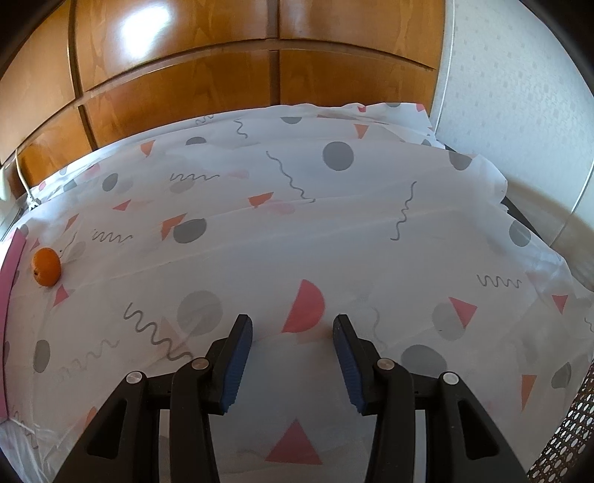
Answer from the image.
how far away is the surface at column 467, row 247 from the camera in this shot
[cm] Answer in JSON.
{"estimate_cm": 16.8}
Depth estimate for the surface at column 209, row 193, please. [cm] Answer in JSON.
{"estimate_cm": 21.3}
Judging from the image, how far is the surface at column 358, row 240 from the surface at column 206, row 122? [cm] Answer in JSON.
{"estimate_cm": 34.0}
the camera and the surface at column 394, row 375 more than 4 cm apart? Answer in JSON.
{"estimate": true}
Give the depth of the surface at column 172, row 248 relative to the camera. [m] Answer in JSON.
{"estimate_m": 0.165}
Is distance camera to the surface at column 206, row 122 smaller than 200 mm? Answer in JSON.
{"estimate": false}
